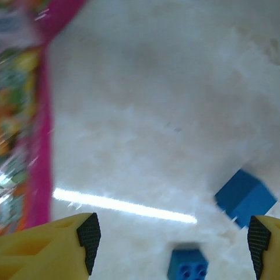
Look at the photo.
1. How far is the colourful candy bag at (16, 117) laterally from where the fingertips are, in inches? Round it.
4 in left
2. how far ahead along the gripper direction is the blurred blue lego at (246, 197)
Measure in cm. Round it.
9 cm
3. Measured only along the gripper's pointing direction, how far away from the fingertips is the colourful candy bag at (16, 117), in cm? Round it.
6 cm
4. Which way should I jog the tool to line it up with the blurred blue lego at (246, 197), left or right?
right
